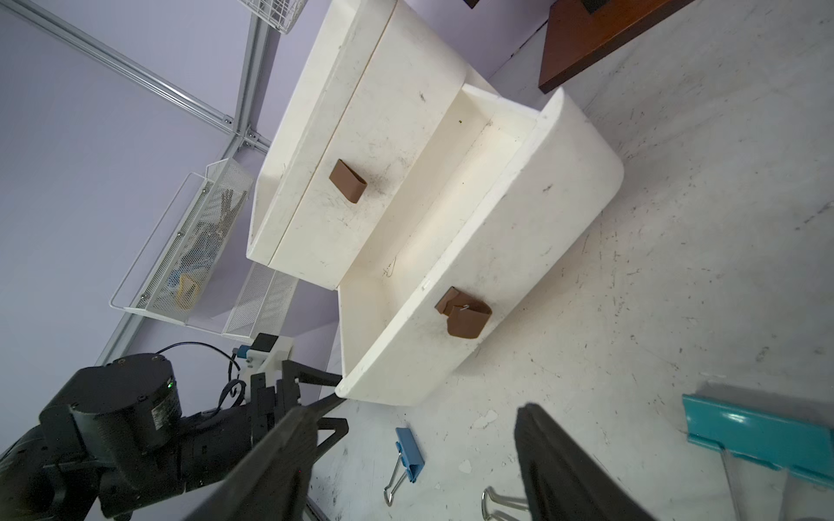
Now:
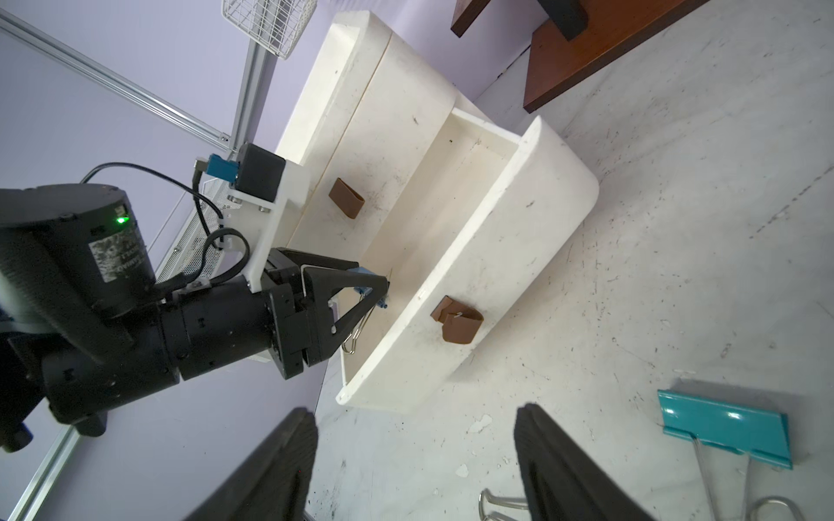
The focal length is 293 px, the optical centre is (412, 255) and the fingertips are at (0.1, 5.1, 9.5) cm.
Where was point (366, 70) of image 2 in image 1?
[369, 40]
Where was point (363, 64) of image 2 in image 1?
[366, 33]
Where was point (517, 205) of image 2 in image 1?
[533, 188]
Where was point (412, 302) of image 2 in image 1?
[416, 293]
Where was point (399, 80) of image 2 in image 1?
[405, 52]
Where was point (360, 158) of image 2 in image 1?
[363, 138]
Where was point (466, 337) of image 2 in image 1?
[473, 331]
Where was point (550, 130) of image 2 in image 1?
[572, 104]
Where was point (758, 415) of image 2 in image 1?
[799, 427]
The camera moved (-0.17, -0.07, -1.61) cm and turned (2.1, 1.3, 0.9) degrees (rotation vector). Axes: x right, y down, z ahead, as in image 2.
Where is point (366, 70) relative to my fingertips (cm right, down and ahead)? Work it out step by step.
In image 1: (369, 40)
Lens distortion: small
Without the rotation = (369, 40) rotated by (-2.1, -1.3, -0.9) degrees = (360, 56)
Parallax in y = 56 - 70 = -14 px
Pixels from centre = 56 - 255 = -199 px
Depth = (focal length × move down - pixels from centre × move ahead) / parallax = (293 × (-0.07) - (-199) × (-1.61)) / (-14) = (-20.51 - 320.39) / (-14) = -340.9 / (-14) = 24.3 cm
Right of the camera ≈ -3.8 cm
Down from the camera ≈ -14.3 cm
Offset = (right, down, depth) - fingertips = (-3.8, -14.3, 24.3) - (0.1, 5.1, 9.5) = (-3.9, -19.4, 14.8) cm
Would closing now pinch that exact spot? no
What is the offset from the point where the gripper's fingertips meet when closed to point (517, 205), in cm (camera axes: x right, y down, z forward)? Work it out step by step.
In image 1: (533, 188)
Lens distortion: small
Without the rotation = (533, 188) rotated by (-2.1, -1.3, -0.9) degrees = (523, 198)
Parallax in y = 198 - 205 = -7 px, too small to triangulate
Depth by eye ≈ 19.5 cm
Right of the camera ≈ 7.0 cm
Down from the camera ≈ -3.1 cm
Offset = (right, down, depth) - fingertips = (7.0, -3.1, 19.5) - (0.1, 5.1, 9.5) = (6.9, -8.2, 10.0) cm
Would closing now pinch that exact spot? no
